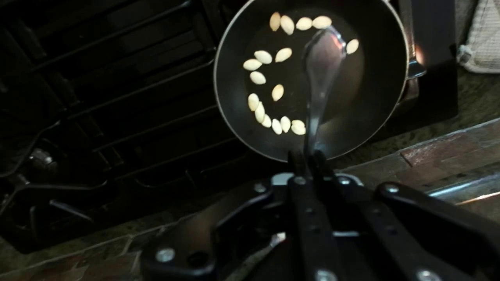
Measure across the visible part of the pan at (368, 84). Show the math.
Physical span ≈ 20.0 cm
Opposite edges: (213, 80), (405, 80)
Span in pixels = 405 − 213 = 192 px
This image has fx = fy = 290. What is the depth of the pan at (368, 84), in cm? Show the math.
Depth = focal length × physical span ÷ span in pixels = 290 × 20.0 ÷ 192 = 30.2 cm
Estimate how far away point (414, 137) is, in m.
0.452
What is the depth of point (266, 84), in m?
0.332
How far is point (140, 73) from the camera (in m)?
0.361
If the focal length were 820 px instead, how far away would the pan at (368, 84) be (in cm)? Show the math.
Depth = focal length × physical span ÷ span in pixels = 820 × 20.0 ÷ 192 = 85.4 cm
